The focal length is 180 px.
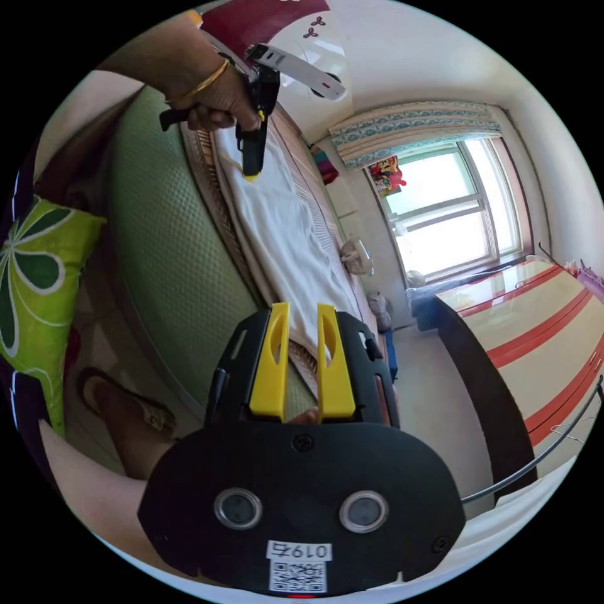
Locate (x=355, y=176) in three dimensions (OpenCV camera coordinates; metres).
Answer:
(0.644, -1.660, 1.879)

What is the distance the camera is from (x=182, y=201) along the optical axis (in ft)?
0.61

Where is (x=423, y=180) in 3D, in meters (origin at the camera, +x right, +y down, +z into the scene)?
(1.726, -1.827, 1.851)

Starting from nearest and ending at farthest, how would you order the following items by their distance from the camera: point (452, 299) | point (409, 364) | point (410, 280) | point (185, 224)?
point (185, 224) < point (452, 299) < point (409, 364) < point (410, 280)

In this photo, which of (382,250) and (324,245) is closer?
(324,245)

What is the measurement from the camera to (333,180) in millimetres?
1920

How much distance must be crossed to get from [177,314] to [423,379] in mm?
2154

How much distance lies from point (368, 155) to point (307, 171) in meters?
1.14

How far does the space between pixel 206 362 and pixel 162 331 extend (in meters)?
0.08

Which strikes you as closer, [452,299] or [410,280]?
[452,299]

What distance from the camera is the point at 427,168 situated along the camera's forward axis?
5.774ft

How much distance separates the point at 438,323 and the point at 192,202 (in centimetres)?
252.4

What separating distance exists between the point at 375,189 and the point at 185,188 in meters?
2.41

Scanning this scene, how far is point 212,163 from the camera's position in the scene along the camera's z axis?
0.23 meters

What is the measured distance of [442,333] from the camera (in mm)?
1777

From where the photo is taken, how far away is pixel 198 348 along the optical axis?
0.21m

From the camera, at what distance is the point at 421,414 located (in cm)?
126.5

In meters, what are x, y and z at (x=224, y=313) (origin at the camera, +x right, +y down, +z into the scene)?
(-0.109, 0.011, 0.222)

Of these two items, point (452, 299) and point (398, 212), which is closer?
point (452, 299)

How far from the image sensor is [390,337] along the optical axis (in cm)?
211.4

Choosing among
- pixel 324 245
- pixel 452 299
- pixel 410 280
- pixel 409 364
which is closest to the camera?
pixel 324 245

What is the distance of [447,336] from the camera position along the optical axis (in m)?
1.62

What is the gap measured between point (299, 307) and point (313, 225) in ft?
1.27
